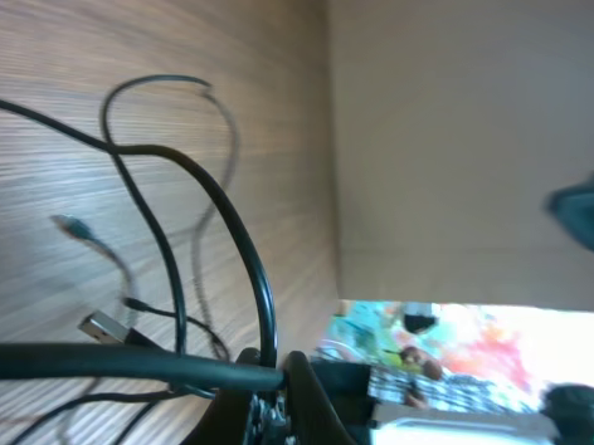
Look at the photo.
whether point column 214, row 254 is farther from the viewer than point column 144, row 18 Yep.
whether point column 424, row 252 is farther from the viewer than point column 14, row 184 Yep.
whether point column 344, row 28 is farther from the viewer than point column 87, row 397 Yep.
